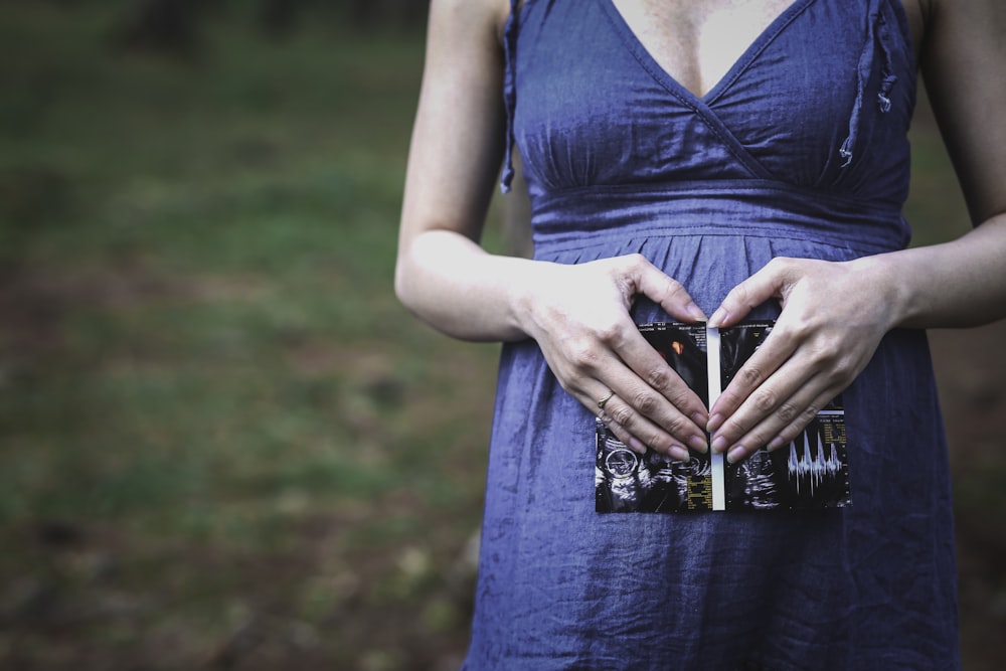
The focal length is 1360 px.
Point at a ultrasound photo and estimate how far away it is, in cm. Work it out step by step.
Pixel: (739, 480)
Endpoints: (597, 432), (846, 456)
Size in the image = √((846 − 597)² + (456 − 432)²) = 250 px
Physical size ≈ 16.0 cm
Depth = focal length × physical size / size in the image = 1360 × 16.0 / 250 = 87.0 cm
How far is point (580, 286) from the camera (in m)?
0.881
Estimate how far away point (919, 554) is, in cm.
91.0
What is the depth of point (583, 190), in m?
0.941
